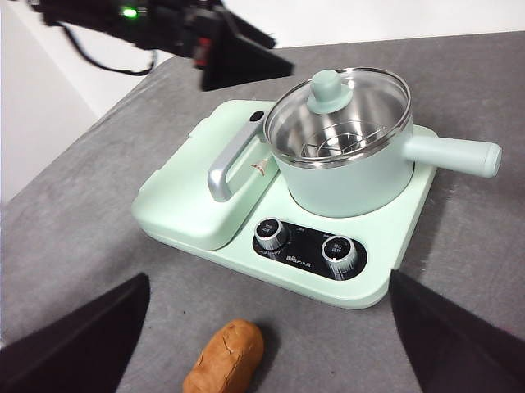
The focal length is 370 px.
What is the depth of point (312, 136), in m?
0.43
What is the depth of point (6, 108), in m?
1.22
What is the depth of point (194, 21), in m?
0.32
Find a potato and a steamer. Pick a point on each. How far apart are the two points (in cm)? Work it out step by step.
Potato: pixel (225, 357), depth ~ 35.5 cm
Steamer: pixel (349, 176), depth ~ 36.4 cm
Gap in the image plane ~ 21.2 cm
Depth gap = 36.4 - 35.5 = 0.9 cm
Straight-line distance = sqrt(gap in the image plane**2 + depth gap**2) = sqrt(21.2**2 + 0.9**2) = 21.2 cm
